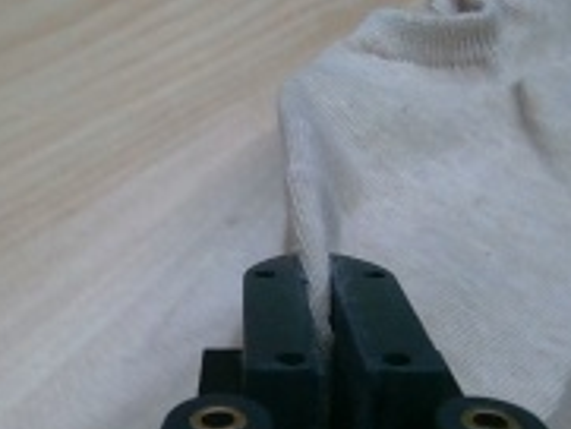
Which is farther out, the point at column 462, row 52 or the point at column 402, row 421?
the point at column 462, row 52
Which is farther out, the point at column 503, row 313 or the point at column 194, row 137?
the point at column 194, row 137
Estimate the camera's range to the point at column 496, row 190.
15 centimeters
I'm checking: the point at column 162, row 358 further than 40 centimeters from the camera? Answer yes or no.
no
